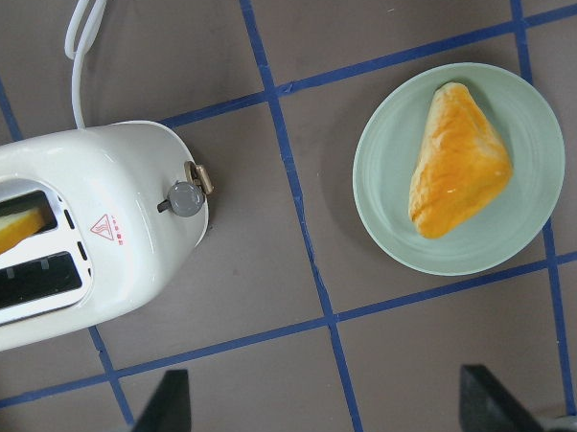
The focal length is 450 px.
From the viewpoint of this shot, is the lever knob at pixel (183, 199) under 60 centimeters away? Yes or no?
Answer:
Yes.
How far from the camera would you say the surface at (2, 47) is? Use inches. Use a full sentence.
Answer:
From the lens, the surface at (2, 47) is about 16.0 inches away.
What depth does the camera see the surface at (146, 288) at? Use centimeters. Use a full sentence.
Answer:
The z-distance from the camera to the surface at (146, 288) is 29.6 centimeters.
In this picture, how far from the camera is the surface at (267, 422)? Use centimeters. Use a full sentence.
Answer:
The range from the camera to the surface at (267, 422) is 50.1 centimeters.
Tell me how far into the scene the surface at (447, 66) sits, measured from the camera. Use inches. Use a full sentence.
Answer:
The camera is separated from the surface at (447, 66) by 15.7 inches.
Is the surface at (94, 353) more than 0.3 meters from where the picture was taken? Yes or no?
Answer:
Yes.
